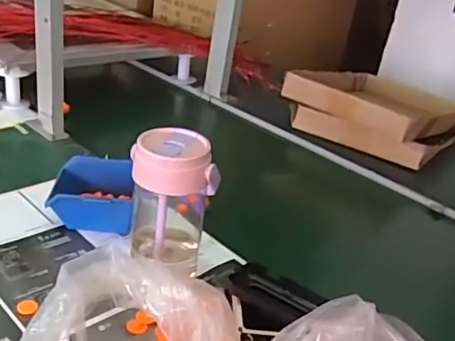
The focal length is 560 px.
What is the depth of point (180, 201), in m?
0.60
